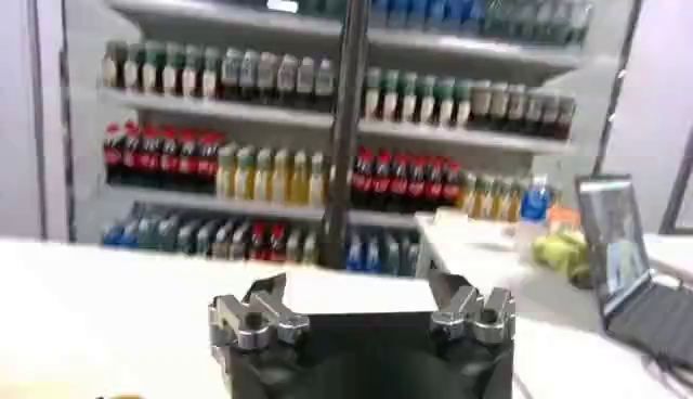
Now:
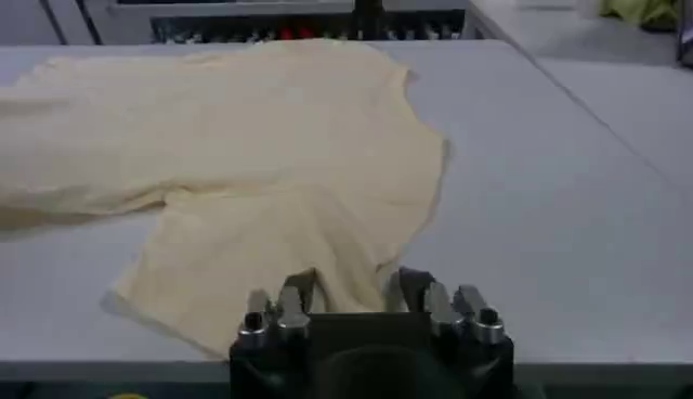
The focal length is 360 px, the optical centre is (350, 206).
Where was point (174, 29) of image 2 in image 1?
[152, 210]
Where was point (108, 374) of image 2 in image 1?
out of view
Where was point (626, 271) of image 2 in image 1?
out of view
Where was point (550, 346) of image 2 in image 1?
out of view
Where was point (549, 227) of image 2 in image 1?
out of view
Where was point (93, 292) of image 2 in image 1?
out of view
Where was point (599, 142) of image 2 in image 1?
out of view
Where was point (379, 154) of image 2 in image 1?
out of view
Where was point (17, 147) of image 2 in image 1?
out of view
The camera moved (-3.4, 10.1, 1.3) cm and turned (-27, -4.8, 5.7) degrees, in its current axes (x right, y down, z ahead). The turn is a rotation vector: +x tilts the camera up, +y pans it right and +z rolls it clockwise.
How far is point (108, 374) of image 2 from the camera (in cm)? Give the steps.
In image 1: out of view, so can't triangulate
Estimated depth ≈ 19.8 cm
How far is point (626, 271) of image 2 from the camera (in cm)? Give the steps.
In image 1: out of view, so can't triangulate
Estimated depth ≈ 23.7 cm
